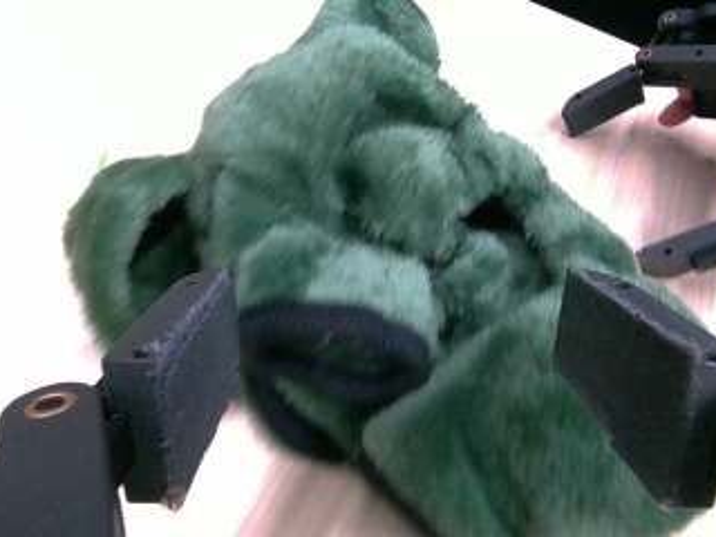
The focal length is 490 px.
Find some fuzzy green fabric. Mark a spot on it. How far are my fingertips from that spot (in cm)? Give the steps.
Where the fingertips would meet: pixel (397, 300), depth ≈ 11.4 cm
Fuzzy green fabric: pixel (392, 229), depth ≈ 14.8 cm
Ahead = object depth - fingertip depth = 14.8 - 11.4 = 3.4 cm
Right of the fingertips ≈ 0.2 cm
Down from the fingertips ≈ -1.9 cm
Total distance = √(ahead² + right² + down²) = √(3.4² + 0.2² + (-1.9)²) = 3.9 cm
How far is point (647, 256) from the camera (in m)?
0.21
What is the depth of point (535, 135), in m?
0.27
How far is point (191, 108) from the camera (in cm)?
23.7
